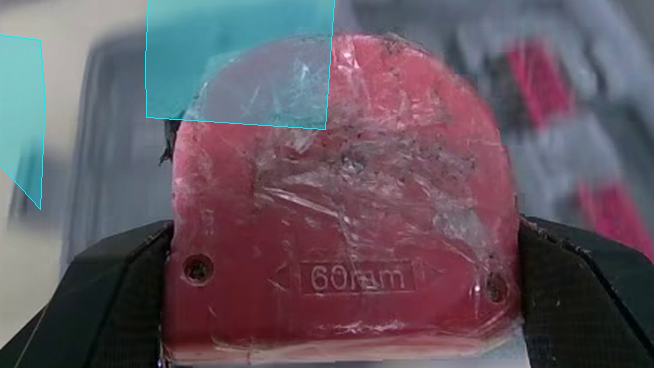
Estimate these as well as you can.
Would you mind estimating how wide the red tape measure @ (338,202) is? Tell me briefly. 0.057 metres wide.
